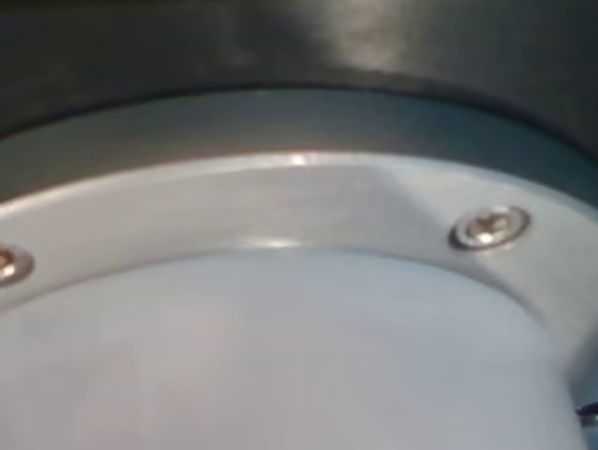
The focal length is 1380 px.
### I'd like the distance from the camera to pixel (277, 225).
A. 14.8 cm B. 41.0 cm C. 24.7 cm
A

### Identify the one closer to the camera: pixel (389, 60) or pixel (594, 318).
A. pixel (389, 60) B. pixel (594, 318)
A

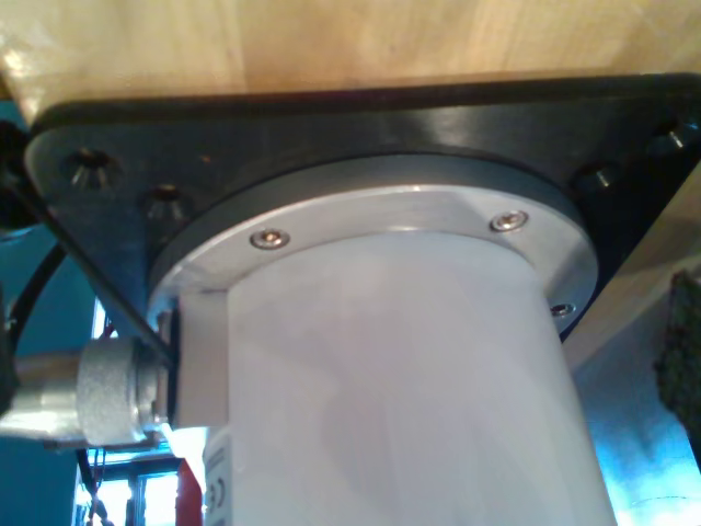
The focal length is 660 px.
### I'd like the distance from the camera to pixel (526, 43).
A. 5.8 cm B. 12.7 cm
B

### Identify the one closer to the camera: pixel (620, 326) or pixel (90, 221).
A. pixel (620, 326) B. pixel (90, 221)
B

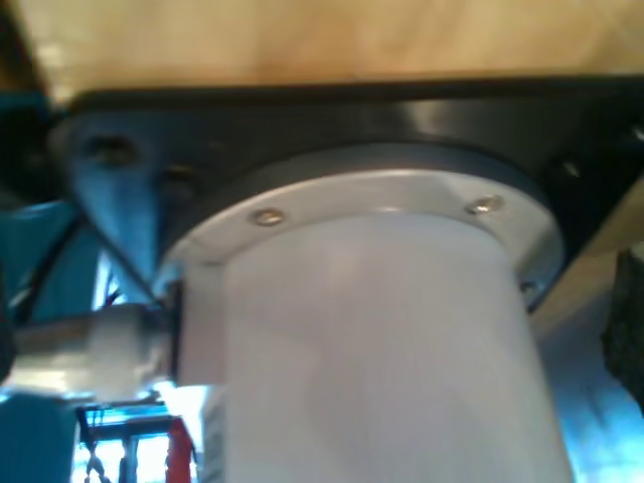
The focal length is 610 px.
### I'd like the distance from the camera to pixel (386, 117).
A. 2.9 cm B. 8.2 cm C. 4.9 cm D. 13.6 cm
D

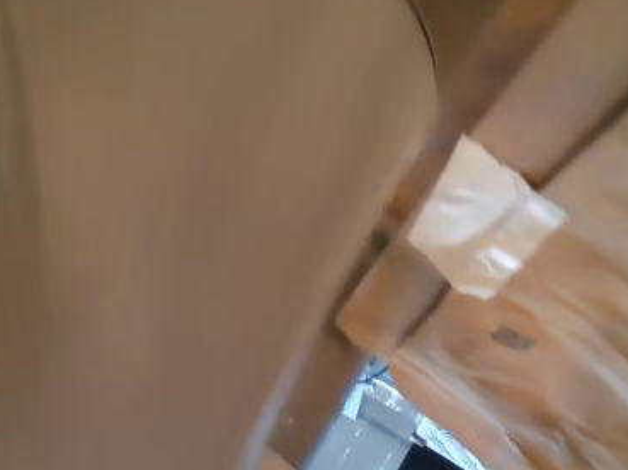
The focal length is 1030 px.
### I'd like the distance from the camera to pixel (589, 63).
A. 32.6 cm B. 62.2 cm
A

